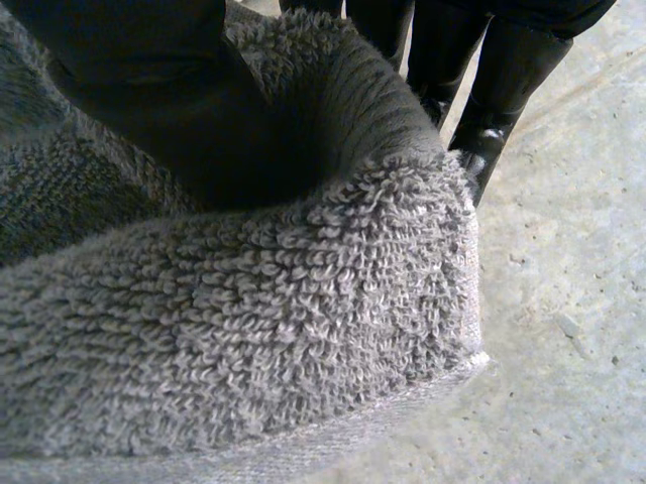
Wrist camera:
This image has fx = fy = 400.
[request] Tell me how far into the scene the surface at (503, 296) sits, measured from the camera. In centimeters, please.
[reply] About 61.7 cm.
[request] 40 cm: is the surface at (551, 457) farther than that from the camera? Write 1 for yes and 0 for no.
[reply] 1
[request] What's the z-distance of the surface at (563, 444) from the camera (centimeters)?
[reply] About 55.5 cm.
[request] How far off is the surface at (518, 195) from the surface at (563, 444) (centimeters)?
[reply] About 37.4 cm.
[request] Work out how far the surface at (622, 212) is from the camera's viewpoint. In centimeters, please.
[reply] About 60.6 cm.
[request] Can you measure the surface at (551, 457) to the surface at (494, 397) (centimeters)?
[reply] About 10.3 cm.
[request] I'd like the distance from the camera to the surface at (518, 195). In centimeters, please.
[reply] About 64.7 cm.
